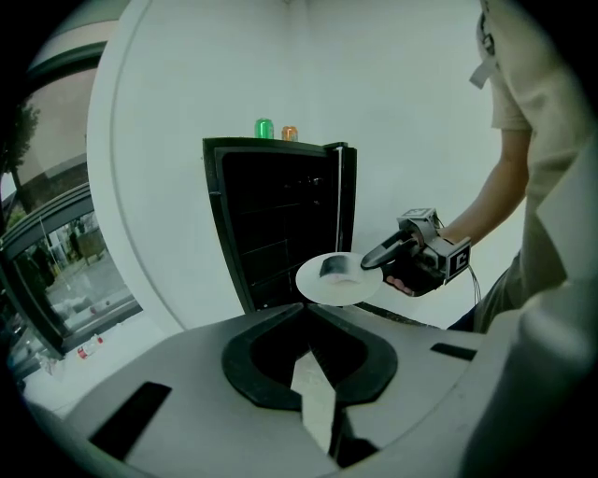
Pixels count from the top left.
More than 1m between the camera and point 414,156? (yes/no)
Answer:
No
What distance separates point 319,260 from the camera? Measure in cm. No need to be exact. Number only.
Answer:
29
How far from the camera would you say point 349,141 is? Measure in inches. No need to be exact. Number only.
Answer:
27
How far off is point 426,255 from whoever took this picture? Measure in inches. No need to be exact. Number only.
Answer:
7
